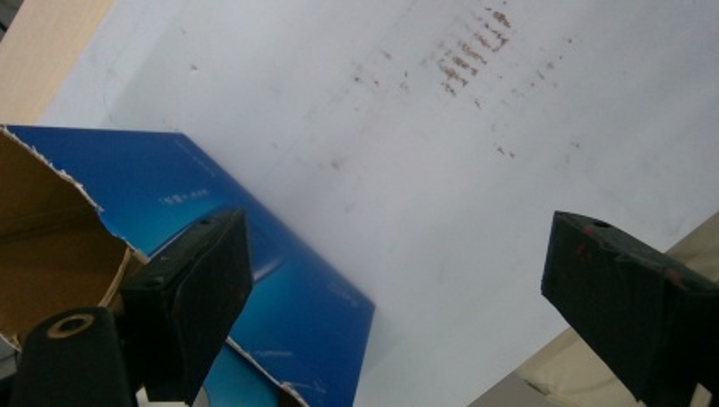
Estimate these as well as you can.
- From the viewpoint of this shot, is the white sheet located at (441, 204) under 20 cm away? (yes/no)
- No
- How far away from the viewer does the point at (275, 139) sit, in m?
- Its depth is about 0.339 m.
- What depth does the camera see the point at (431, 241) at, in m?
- Estimated at 0.339 m.
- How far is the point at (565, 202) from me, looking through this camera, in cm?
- About 31.9 cm from the camera.
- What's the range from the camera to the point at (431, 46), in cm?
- Depth: 30.7 cm.
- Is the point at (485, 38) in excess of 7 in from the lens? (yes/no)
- Yes
